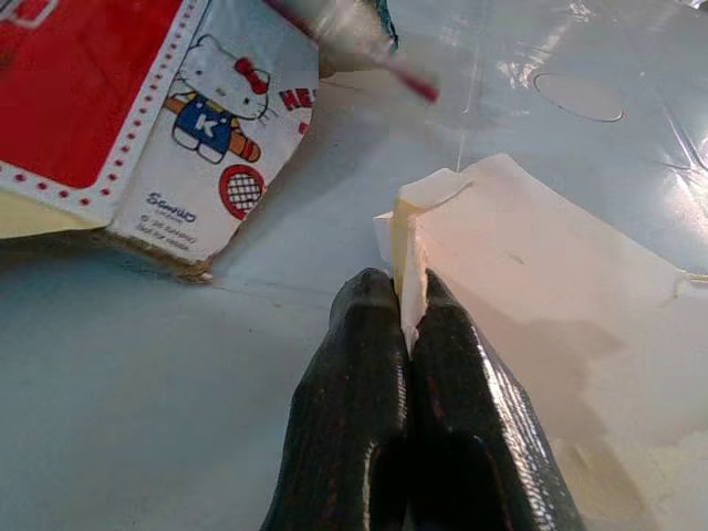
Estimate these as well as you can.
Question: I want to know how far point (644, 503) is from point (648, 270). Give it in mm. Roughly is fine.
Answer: 90

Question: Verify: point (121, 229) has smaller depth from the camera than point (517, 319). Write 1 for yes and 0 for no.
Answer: 1

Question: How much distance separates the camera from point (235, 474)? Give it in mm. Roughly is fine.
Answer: 79

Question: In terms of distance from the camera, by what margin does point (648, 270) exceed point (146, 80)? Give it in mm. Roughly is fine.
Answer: 45

